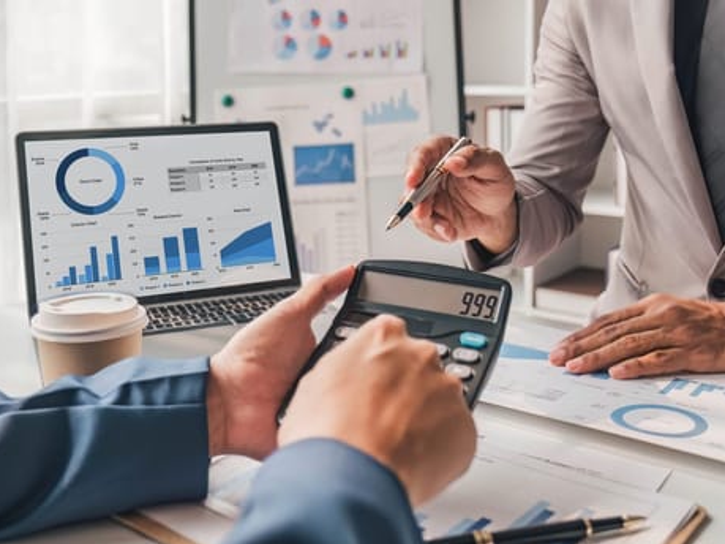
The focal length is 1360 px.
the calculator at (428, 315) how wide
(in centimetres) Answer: 12.9cm.
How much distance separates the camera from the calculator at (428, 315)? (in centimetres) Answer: 107.7cm.
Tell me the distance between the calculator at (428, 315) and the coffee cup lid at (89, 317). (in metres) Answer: 0.283m.
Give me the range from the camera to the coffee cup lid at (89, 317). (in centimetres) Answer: 112.8cm.
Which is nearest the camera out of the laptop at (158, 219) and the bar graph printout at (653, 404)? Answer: The bar graph printout.
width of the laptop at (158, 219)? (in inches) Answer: 10.9in.
